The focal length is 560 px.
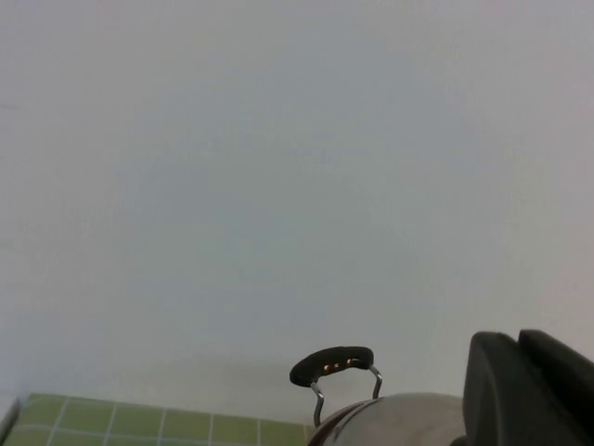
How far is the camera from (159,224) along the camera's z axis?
0.518m

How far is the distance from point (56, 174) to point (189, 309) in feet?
0.578

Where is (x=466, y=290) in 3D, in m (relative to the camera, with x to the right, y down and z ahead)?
(0.172, 0.059, 0.558)

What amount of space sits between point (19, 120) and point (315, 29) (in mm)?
258

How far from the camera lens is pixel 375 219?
20.72 inches

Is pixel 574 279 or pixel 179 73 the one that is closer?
pixel 179 73

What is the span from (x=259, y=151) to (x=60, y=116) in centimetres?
16.9

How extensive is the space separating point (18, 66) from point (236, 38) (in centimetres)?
17.8

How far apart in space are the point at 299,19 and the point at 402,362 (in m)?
0.354

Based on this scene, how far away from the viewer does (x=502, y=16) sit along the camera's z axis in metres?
0.464

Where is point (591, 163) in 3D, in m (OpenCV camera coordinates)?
(0.272, -0.062, 0.516)

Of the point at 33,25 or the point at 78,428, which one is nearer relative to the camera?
the point at 33,25

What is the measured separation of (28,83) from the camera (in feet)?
1.521

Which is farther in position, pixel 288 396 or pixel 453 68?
pixel 288 396

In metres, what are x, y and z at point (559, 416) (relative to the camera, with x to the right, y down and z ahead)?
(0.037, 0.026, 0.079)

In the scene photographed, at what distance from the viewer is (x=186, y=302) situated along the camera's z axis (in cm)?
55.1

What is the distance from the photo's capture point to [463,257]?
1.787 ft

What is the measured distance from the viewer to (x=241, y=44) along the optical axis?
463 millimetres

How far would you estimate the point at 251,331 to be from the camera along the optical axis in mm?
567

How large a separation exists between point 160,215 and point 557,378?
1.491ft

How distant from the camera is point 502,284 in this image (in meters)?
0.557
